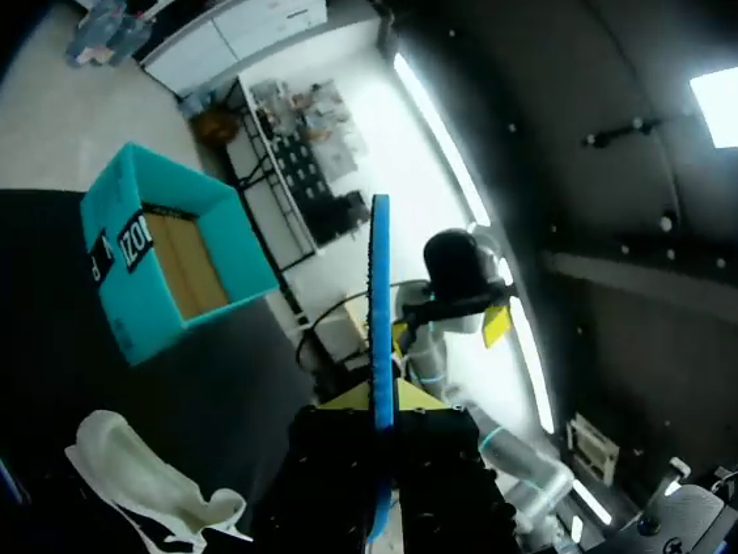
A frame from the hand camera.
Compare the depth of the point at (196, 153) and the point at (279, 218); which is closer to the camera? point at (196, 153)
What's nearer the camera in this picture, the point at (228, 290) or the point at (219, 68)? point at (228, 290)
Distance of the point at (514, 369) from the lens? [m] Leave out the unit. 3.51
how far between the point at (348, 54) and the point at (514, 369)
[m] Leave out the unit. 5.06
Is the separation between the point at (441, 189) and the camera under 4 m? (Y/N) Y
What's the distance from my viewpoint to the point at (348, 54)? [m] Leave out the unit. 2.82
